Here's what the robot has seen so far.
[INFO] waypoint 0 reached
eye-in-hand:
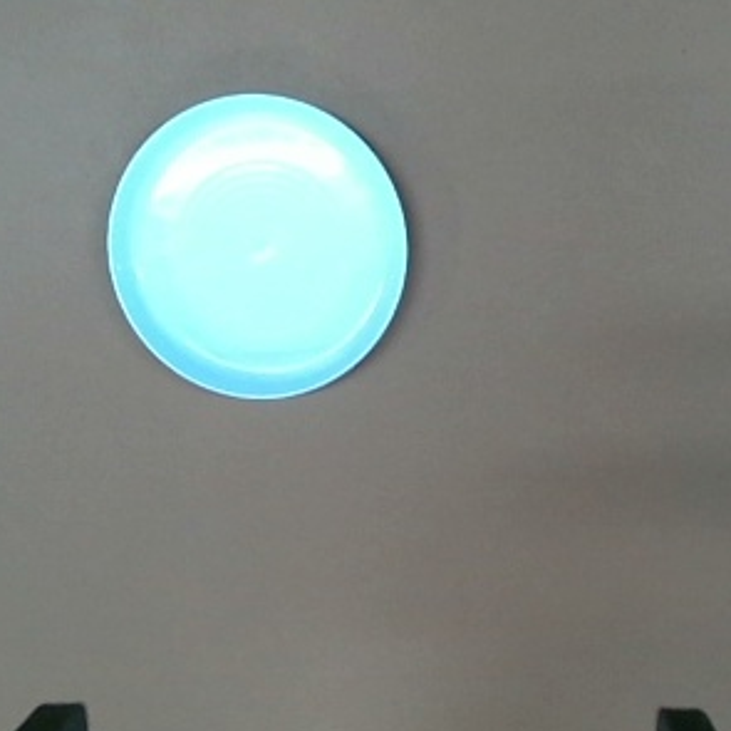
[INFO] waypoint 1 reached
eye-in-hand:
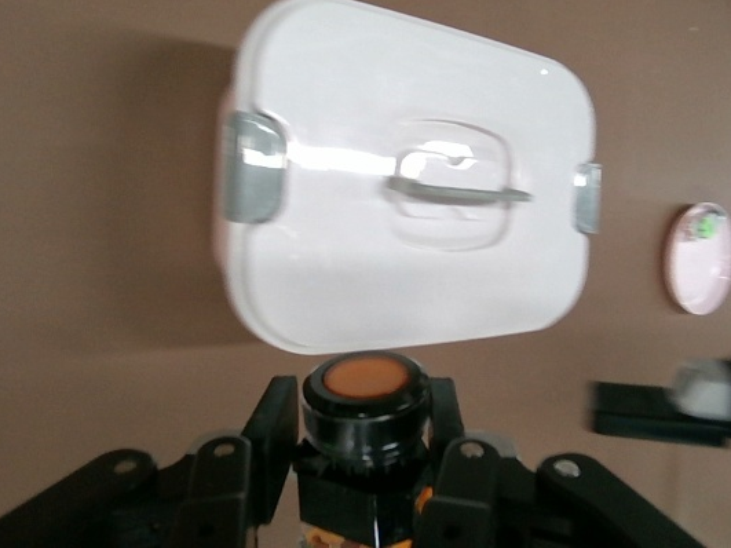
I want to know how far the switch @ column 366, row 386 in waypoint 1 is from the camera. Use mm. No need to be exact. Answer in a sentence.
The camera is separated from the switch @ column 366, row 386 in waypoint 1 by 137 millimetres.
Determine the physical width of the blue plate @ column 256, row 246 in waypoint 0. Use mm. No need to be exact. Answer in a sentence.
From the image, the width of the blue plate @ column 256, row 246 in waypoint 0 is estimated at 187 millimetres.
